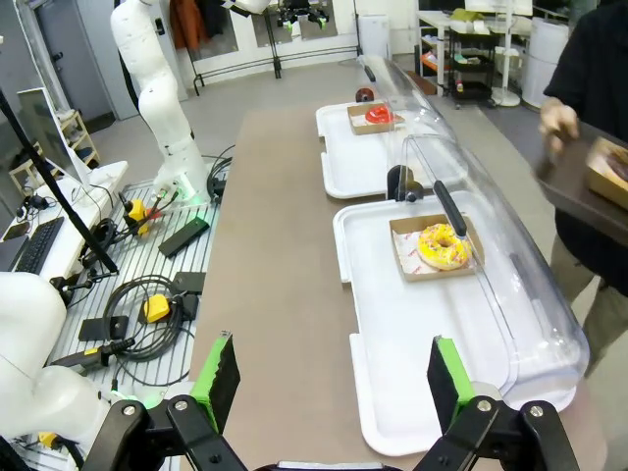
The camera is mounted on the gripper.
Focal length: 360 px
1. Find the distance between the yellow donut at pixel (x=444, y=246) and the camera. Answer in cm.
57.7
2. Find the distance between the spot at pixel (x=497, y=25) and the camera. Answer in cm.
248.2
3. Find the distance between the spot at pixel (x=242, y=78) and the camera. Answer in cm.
400.1
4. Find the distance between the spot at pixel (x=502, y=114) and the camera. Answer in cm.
268.5
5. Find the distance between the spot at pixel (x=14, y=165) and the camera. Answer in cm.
206.8
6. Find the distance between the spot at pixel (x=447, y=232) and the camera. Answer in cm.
59.1
